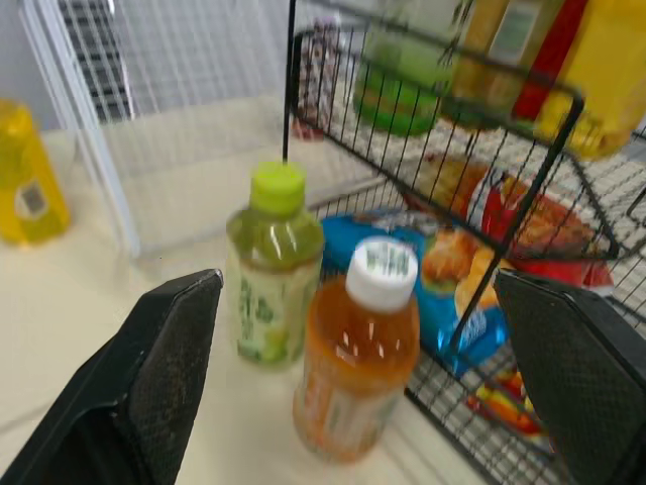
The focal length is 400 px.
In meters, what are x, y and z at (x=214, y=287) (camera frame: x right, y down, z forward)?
(-0.027, 0.011, 0.096)

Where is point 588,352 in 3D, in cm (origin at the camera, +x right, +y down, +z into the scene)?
(4.5, 1.9, 6.7)

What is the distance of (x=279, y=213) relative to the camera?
21.7 cm

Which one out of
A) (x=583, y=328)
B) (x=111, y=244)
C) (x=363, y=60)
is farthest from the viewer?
(x=111, y=244)

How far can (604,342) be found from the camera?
6.5 cm

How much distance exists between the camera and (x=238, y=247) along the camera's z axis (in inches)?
9.03

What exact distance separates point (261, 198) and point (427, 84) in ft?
0.432

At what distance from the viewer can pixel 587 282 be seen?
0.964 feet

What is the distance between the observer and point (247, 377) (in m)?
0.301

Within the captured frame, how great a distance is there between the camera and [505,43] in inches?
9.60

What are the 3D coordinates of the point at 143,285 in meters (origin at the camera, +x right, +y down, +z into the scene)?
(-0.163, 0.038, 0.356)

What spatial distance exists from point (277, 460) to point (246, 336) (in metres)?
0.085

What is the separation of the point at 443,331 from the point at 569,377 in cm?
17.8

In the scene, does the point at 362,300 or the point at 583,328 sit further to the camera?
the point at 362,300

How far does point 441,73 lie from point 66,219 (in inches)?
14.41

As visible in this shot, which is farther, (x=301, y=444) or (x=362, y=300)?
(x=301, y=444)

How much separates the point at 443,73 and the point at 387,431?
0.808 ft

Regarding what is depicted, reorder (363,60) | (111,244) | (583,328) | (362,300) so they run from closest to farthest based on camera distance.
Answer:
(583,328)
(362,300)
(363,60)
(111,244)

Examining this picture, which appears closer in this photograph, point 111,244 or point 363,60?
point 363,60

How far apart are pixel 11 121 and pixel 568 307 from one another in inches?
15.37

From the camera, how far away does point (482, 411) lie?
27.9cm

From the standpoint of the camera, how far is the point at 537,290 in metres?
0.083

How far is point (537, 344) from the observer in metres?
0.082
